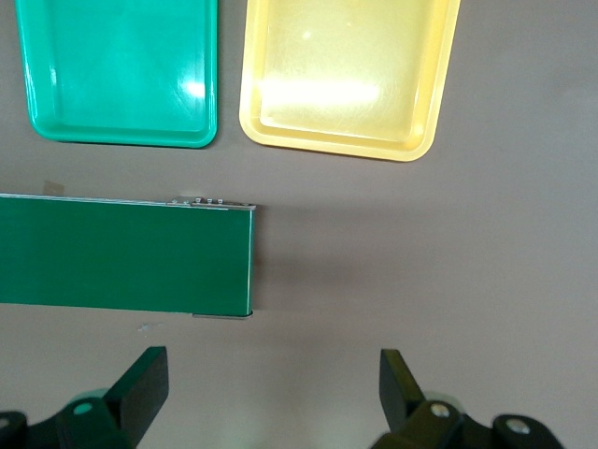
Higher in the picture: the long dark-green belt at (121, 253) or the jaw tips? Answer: the long dark-green belt at (121, 253)
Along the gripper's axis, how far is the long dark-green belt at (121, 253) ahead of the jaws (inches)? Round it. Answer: 13
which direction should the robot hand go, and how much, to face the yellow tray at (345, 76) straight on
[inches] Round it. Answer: right by 3 and up by 9
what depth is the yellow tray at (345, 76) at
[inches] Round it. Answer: 19
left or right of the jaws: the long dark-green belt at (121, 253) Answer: left
